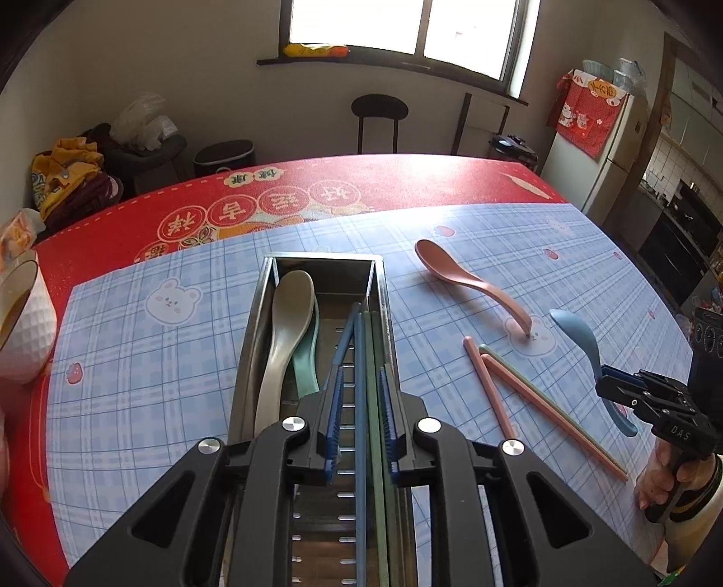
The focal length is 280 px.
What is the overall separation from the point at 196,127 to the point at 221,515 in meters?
1.205

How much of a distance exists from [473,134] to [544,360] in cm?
155.5

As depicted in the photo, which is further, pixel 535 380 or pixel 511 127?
pixel 511 127

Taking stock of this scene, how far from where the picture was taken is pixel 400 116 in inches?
39.59

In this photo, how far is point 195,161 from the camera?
0.774m

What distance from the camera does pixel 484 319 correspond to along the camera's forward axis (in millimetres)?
249

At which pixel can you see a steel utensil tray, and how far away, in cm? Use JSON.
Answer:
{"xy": [267, 294], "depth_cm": 20.0}

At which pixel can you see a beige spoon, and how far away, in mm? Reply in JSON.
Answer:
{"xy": [285, 330], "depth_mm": 199}

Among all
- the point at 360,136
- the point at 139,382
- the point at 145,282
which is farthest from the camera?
the point at 360,136

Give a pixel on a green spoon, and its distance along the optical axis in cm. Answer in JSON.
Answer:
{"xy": [307, 361], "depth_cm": 18.3}

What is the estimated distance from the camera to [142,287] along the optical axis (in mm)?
230

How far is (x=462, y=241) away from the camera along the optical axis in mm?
328

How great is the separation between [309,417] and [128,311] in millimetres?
251

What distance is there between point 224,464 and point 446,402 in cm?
16.8

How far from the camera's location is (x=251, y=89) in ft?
2.564

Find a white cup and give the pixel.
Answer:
(23, 325)

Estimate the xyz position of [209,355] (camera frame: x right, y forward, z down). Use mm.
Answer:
(-119, 196, 44)

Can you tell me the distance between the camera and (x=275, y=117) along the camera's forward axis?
913mm

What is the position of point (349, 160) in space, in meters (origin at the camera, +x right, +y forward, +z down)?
(-0.018, 0.465, -0.258)

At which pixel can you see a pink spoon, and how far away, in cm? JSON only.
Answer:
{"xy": [470, 280], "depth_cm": 26.1}

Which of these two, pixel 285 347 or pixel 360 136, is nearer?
pixel 285 347

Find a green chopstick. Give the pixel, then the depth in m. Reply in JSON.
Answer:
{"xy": [372, 361], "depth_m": 0.186}

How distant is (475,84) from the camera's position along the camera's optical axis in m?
1.052
